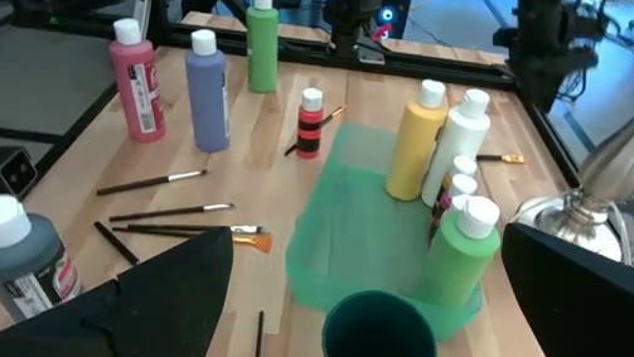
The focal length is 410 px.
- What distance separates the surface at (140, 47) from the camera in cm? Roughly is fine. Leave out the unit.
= 51
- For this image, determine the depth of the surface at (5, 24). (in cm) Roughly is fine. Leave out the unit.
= 274
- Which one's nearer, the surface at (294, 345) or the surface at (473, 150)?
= surface at (294, 345)
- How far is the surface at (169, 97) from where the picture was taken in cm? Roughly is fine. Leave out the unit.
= 68
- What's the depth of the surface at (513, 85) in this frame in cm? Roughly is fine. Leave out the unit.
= 81
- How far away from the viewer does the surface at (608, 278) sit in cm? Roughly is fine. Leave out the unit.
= 7
